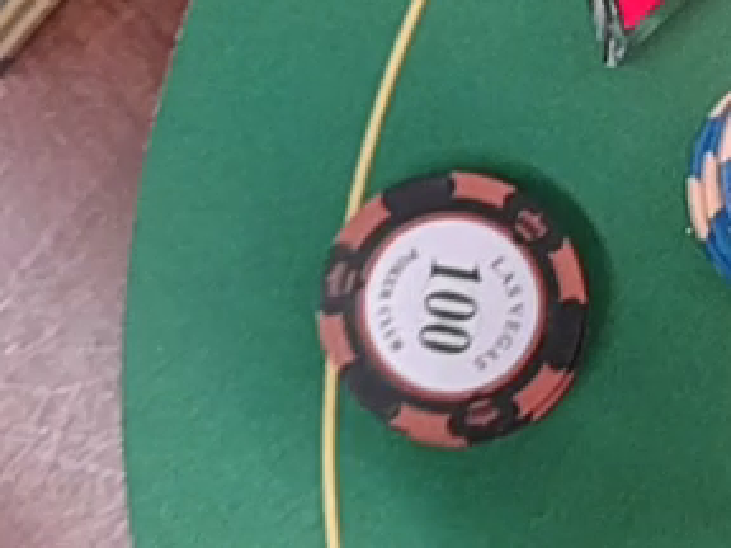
Estimate depth: point 539,252. Round it. Tell me briefly.
=> 5 inches from the camera.
What is the depth value of point 376,87? Round it. Tell me briefly.
=> Maybe 5 inches.
Tell me the distance from the viewpoint to point 470,176. Round it. Tell me briefly.
=> About 5 inches from the camera.
